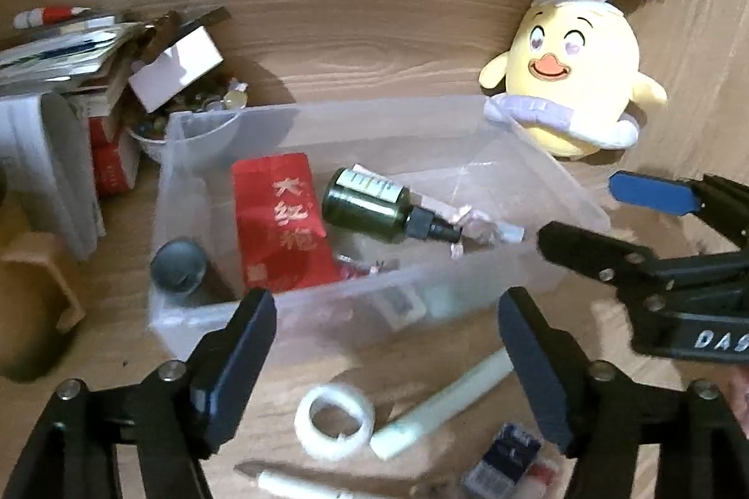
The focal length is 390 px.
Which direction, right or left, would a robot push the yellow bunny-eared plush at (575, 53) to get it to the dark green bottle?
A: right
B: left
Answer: B
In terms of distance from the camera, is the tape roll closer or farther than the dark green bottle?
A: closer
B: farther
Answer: A
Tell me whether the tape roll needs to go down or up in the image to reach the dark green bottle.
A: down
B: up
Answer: B
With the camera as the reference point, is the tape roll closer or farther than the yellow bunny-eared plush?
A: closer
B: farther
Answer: A
